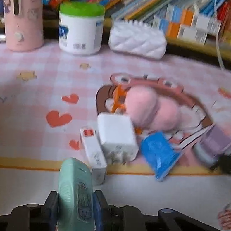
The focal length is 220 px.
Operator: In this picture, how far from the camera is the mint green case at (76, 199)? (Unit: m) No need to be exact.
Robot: Its depth is about 0.12 m.
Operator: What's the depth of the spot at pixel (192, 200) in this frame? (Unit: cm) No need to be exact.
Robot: About 22 cm.
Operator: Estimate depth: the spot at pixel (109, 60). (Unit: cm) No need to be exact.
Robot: The spot at pixel (109, 60) sits about 44 cm away.
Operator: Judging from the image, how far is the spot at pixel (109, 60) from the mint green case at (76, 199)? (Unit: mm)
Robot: Roughly 356 mm in a straight line.
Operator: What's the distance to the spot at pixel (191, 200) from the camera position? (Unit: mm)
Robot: Around 218 mm.
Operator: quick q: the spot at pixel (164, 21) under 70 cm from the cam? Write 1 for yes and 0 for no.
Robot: 1
